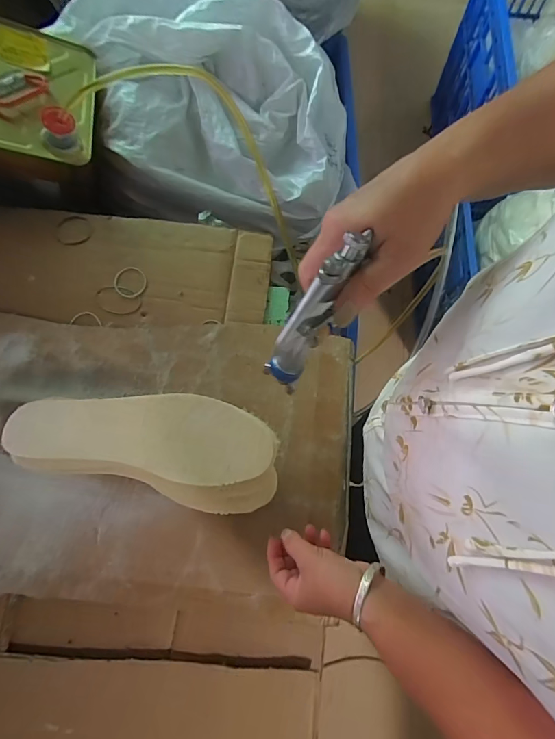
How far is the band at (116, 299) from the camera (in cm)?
58.3
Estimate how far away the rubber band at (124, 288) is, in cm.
58.4
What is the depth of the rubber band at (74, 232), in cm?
61.1
